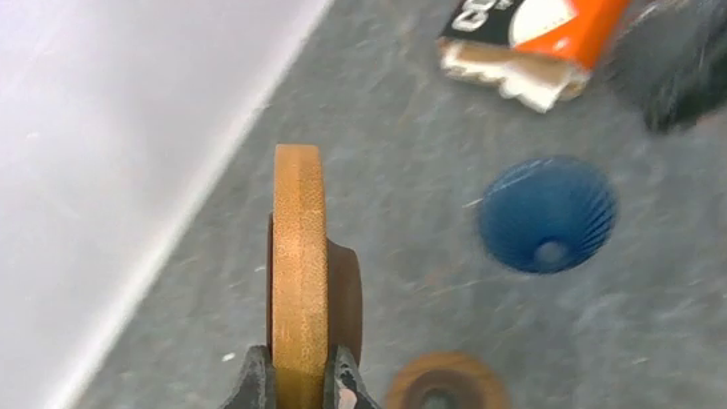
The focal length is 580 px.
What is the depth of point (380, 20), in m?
0.664
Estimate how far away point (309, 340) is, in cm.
12.8
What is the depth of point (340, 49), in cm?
67.3
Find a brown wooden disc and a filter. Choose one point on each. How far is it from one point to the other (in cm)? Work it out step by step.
Brown wooden disc: at (445, 401), depth ≈ 47.4 cm
Filter: at (547, 211), depth ≈ 46.5 cm
Gap in the image plane ≈ 17.6 cm
Depth gap = 47.4 - 46.5 = 0.9 cm
Distance = √(gap in the image plane² + depth gap²) = √(17.6² + 0.9²) = 17.6 cm
